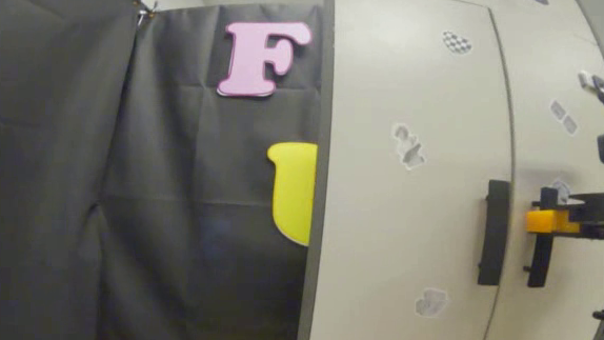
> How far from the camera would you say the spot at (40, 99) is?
I'd say 27.1 in.
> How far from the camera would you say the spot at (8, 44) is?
I'd say 22.0 in.
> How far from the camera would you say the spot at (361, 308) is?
I'd say 16.7 in.
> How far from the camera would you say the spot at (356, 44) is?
I'd say 17.9 in.
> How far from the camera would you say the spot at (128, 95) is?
I'd say 38.7 in.
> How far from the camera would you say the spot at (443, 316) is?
I'd say 16.6 in.
